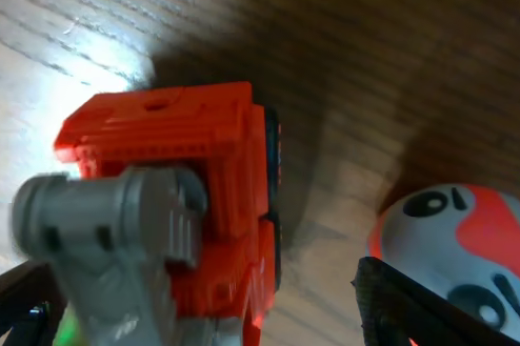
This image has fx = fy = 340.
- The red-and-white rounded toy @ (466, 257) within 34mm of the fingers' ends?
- no
